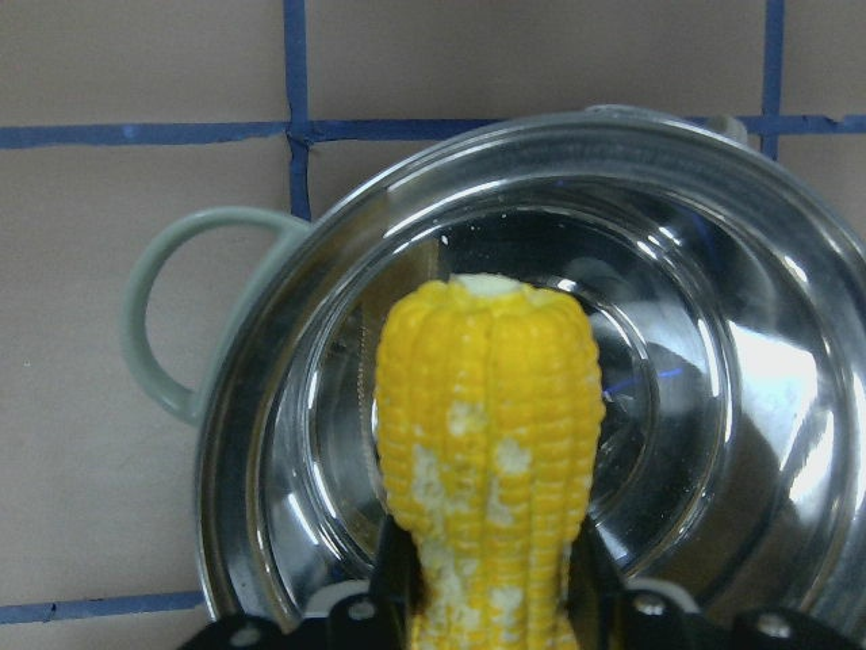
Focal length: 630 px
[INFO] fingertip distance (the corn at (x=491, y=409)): 54 millimeters
